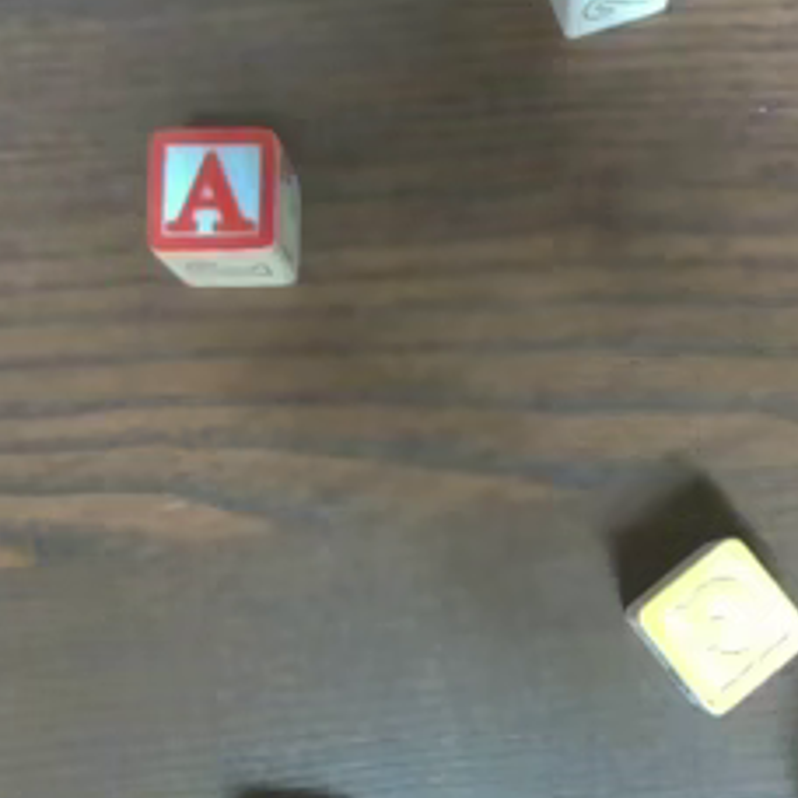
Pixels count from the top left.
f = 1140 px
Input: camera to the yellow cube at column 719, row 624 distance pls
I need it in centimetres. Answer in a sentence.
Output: The distance between the lens and the yellow cube at column 719, row 624 is 26.0 cm.
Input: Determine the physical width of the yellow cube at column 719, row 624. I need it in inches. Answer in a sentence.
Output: A grasp on the yellow cube at column 719, row 624 requires a jaw opening of about 1.3 in.
